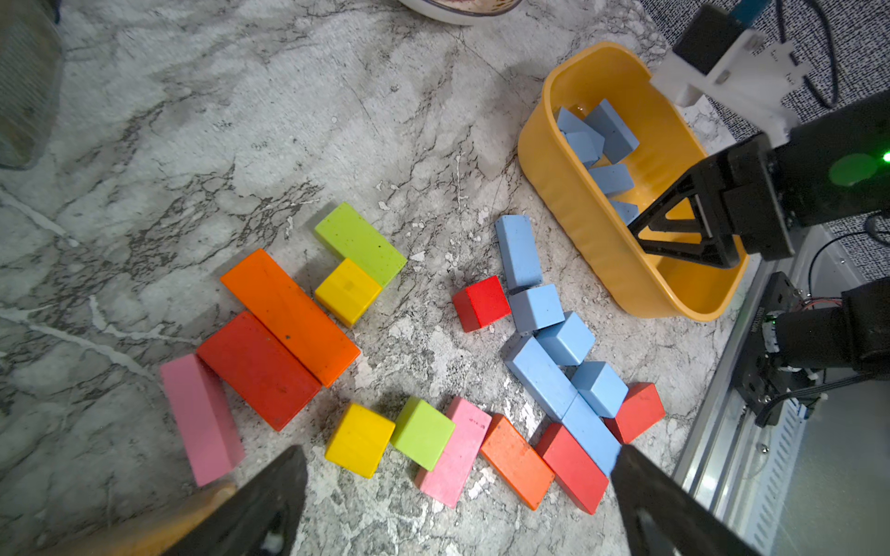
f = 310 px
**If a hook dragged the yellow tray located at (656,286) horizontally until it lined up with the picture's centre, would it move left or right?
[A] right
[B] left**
B

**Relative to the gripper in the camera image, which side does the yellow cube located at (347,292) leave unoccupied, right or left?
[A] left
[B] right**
B

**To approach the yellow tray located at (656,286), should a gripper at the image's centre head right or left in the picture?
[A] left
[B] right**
B

